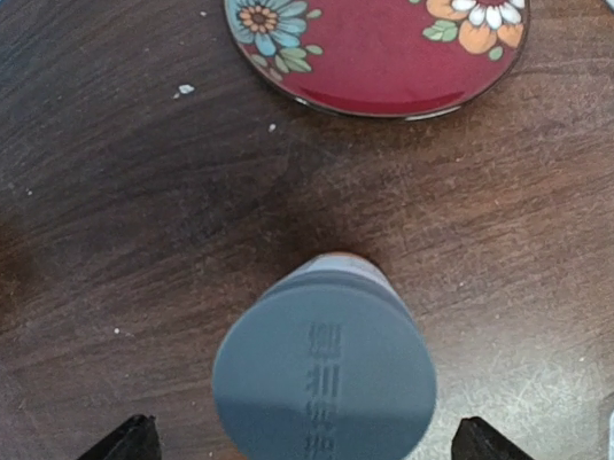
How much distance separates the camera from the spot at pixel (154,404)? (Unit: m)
Roughly 0.199 metres from the viewpoint.
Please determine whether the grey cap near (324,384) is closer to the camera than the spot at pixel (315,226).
Yes
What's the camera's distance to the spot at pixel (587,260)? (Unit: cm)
Roughly 17.0 centimetres.
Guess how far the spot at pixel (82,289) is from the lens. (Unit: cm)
Close to 20.4 centimetres.
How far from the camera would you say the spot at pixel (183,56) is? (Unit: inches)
It's 7.7 inches away.
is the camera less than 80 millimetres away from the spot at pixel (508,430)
No
